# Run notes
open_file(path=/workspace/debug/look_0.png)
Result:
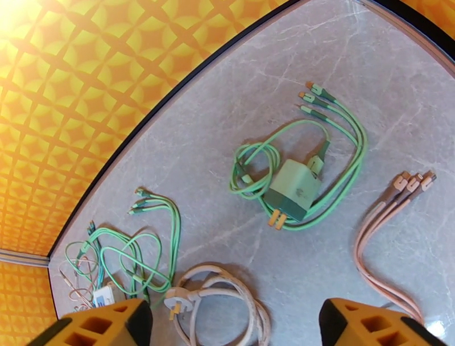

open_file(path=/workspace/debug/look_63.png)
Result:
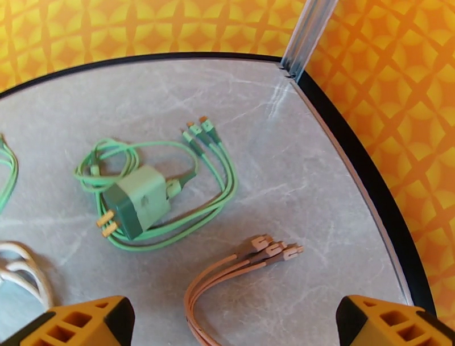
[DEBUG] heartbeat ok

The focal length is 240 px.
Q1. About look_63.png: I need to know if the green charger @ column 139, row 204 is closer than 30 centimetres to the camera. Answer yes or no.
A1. Yes.

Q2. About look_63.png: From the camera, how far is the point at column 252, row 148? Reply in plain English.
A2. From where the picture was taken, the point at column 252, row 148 is about 26.2 centimetres away.

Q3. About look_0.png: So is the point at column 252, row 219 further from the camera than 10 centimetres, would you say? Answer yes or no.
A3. Yes.

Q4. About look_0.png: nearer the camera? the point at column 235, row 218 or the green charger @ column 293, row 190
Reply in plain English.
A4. When the point at column 235, row 218 and the green charger @ column 293, row 190 are compared by distance to the camera, the closer is the green charger @ column 293, row 190.

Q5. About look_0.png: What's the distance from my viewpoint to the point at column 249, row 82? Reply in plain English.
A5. The estimated depth of the point at column 249, row 82 from the camera is 30.3 centimetres.

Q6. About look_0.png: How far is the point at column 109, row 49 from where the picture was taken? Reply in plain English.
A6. From where the picture was taken, the point at column 109, row 49 is about 27.7 centimetres away.

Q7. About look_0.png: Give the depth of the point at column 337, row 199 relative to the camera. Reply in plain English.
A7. As far as I can tell, the point at column 337, row 199 is 21.4 centimetres from the camera.

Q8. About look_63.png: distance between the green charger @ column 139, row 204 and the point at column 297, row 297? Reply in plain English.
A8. Taking depth into account, the green charger @ column 139, row 204 and the point at column 297, row 297 are 14.8 centimetres apart.

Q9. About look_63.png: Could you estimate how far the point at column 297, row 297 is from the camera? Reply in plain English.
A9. The image puts the point at column 297, row 297 at a depth of 18.6 centimetres.

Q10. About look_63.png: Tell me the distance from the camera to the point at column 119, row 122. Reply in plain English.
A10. The distance from the camera to the point at column 119, row 122 is 23.8 centimetres.

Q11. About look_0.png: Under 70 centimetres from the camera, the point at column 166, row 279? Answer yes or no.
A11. Yes.

